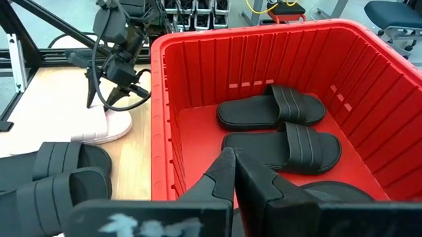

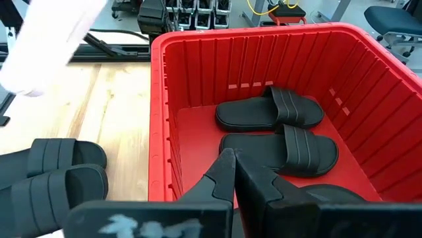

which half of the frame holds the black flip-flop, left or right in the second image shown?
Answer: Left.
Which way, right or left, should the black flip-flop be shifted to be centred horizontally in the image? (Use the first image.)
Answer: Left.
